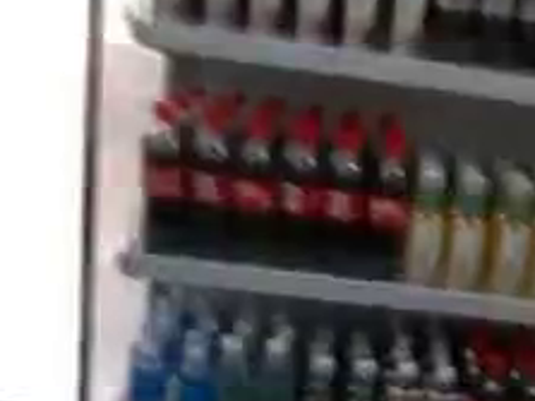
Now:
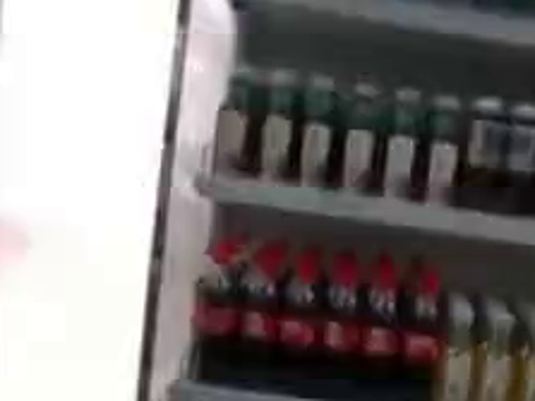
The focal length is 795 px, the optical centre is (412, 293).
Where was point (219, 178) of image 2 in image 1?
[161, 24]
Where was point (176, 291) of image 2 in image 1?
[118, 153]
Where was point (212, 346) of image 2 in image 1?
[161, 212]
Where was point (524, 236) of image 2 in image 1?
[499, 90]
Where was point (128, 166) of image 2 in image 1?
[73, 13]
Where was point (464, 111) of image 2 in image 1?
out of view
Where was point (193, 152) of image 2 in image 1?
out of view
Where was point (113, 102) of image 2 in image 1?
out of view
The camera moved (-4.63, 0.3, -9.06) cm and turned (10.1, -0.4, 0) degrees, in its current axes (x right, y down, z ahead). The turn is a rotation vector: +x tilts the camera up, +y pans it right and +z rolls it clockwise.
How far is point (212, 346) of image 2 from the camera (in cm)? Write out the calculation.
Same point in image 1: (161, 212)
Lens distortion: small
Corrected for the turn = (161, 212) rotated by (-10.1, 0.4, 0) degrees = (168, 353)
Shift in x = 168 - 212 = -44 px
Pixels from centre = 168 - 412 = -244 px
Depth = (focal length * move right - pixels from centre * move ahead) / shift = (795 * (-4.63) - (-244) * (-9.06)) / (-44) = (-3680.85 - 2210.64) / (-44) = -5891.49 / (-44) = 133.9 cm
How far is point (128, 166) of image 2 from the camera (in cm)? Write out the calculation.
Same point in image 1: (73, 13)
Lens distortion: small
Corrected for the turn = (73, 13) rotated by (-10.1, 0.4, 0) degrees = (94, 163)
Shift in x = 94 - 128 = -34 px
Pixels from centre = 94 - 412 = -318 px
Depth = (focal length * move right - pixels from centre * move ahead) / shift = (795 * (-4.63) - (-318) * (-9.06)) / (-34) = (-3680.85 - 2881.08) / (-34) = -6561.93 / (-34) = 193.0 cm
